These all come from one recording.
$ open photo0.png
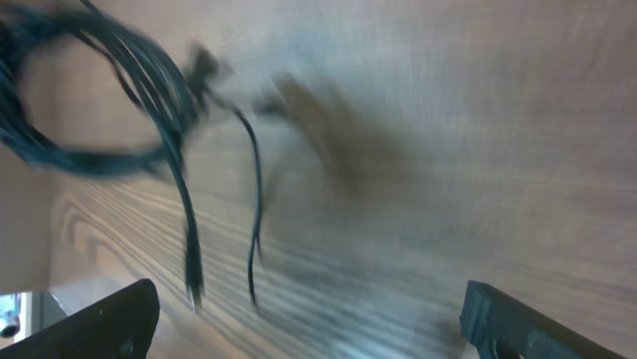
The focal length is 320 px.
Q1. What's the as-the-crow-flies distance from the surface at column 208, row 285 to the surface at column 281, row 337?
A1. 9.7 centimeters

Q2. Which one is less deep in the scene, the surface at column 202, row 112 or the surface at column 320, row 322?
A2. the surface at column 320, row 322

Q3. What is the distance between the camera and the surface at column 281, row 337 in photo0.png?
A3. 23.1 centimeters

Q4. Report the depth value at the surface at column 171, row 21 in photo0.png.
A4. 34.8 centimeters

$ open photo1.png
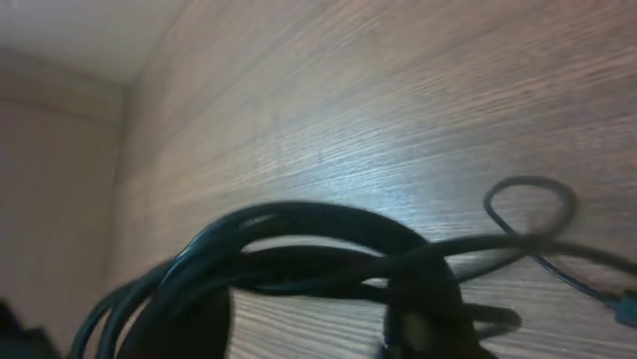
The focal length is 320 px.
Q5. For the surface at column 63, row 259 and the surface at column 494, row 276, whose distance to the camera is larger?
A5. the surface at column 63, row 259

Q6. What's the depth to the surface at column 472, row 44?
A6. 20.3 centimeters

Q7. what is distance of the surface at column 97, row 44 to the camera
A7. 70.5 centimeters

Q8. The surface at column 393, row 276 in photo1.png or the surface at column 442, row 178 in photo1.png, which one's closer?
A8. the surface at column 393, row 276 in photo1.png

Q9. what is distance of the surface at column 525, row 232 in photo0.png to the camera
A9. 13.6 centimeters

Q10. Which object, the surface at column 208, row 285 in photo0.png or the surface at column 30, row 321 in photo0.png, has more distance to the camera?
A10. the surface at column 30, row 321 in photo0.png

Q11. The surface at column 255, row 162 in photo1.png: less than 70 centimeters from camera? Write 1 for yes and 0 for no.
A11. 1

